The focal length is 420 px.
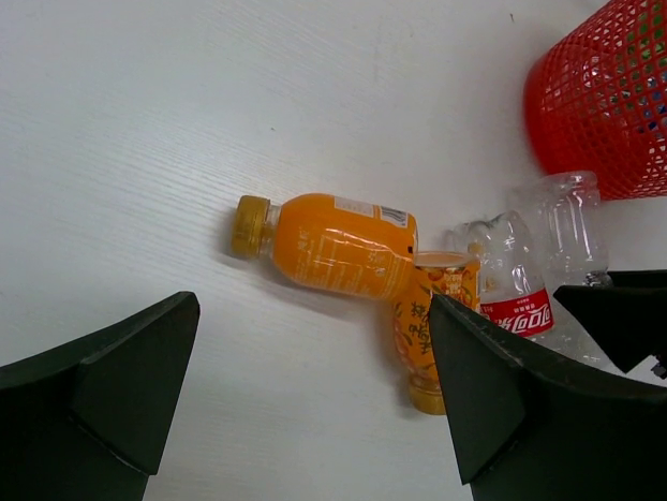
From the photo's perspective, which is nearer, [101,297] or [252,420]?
[101,297]

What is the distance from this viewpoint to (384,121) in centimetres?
35.6

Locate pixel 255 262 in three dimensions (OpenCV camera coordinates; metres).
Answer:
(-0.055, 0.008, 0.297)

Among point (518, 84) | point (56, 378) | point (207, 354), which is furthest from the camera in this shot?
point (518, 84)

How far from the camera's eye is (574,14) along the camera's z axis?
18.87 inches

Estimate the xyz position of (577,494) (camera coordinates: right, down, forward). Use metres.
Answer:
(0.038, 0.038, 0.066)

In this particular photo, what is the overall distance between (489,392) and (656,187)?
1.356 feet

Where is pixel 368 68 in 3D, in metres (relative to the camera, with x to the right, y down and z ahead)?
(0.029, -0.153, 0.355)

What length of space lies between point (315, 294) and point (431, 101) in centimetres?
20.6

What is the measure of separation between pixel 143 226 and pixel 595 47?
0.407 meters

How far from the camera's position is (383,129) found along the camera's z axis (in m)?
0.354

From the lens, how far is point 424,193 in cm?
36.6

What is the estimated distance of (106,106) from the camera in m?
0.267

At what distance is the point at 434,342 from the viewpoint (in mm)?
143

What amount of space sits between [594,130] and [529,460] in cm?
39.6

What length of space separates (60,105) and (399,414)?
1.054 feet

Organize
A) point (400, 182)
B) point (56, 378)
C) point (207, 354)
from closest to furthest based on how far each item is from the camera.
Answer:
1. point (56, 378)
2. point (207, 354)
3. point (400, 182)

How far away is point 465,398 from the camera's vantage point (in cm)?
11.0

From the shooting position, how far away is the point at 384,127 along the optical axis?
355 mm

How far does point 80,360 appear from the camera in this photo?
0.275ft

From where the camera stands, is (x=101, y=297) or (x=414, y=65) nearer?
(x=101, y=297)

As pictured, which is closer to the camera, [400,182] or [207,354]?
[207,354]

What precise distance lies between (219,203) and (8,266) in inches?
5.05
